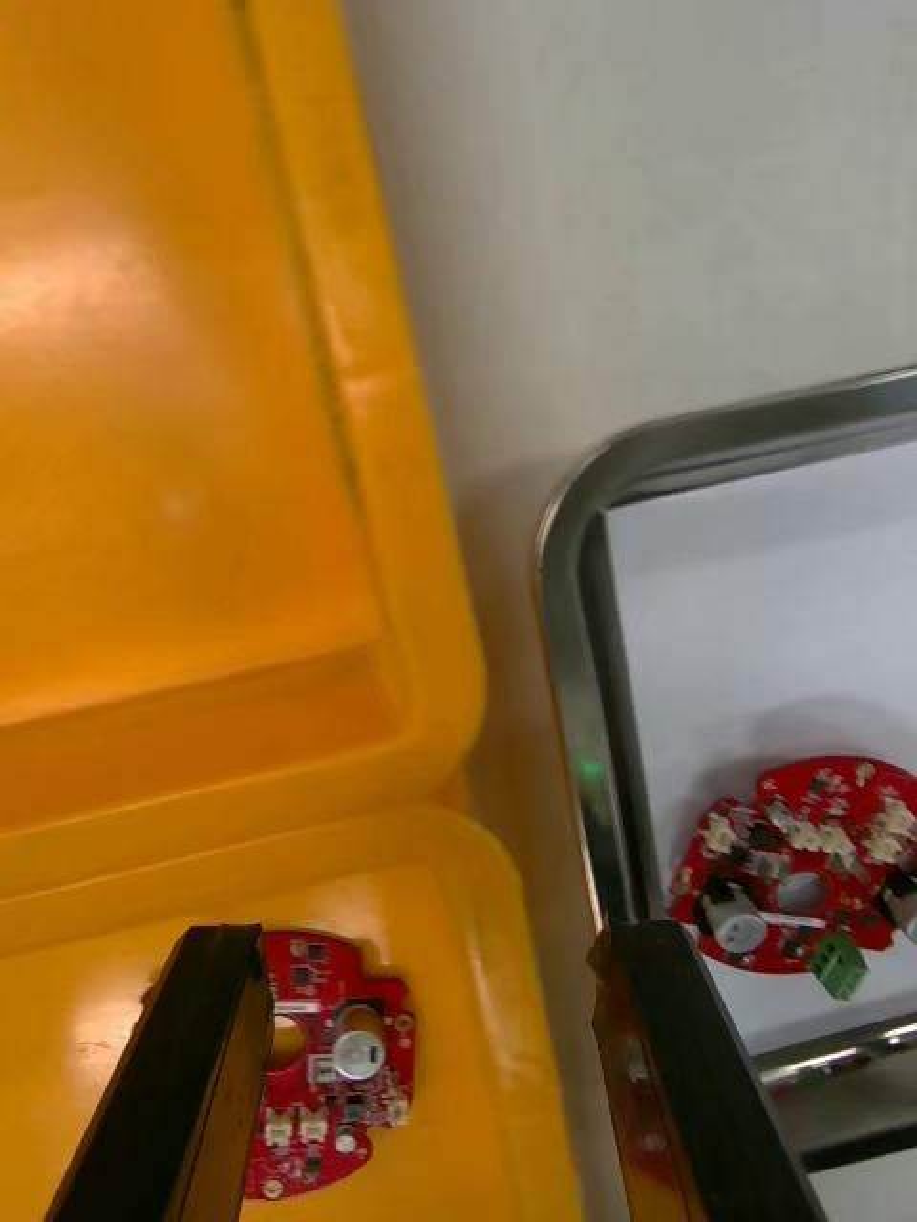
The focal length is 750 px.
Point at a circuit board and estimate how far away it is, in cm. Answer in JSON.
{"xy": [348, 1058], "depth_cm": 23.1}
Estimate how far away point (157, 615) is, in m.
0.220
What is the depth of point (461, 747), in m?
0.167
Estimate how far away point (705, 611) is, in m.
0.234
